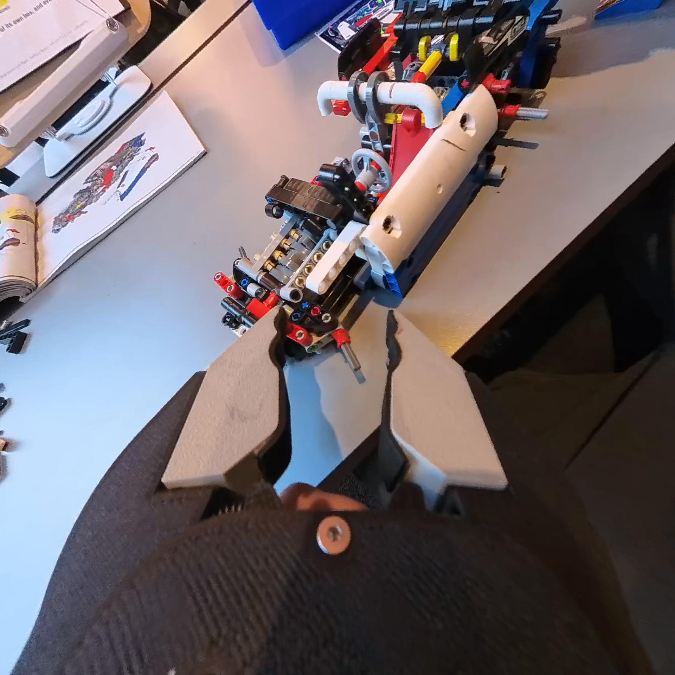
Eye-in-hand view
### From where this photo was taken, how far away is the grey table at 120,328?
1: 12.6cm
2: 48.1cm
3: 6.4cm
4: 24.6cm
4

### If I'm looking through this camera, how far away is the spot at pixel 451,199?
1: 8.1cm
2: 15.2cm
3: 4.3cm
2

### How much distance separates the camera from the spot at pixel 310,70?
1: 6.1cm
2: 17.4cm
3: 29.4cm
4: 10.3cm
3

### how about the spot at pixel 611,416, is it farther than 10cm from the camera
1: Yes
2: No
1

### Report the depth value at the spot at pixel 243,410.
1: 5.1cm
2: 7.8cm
2

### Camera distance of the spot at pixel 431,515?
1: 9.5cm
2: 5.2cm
2

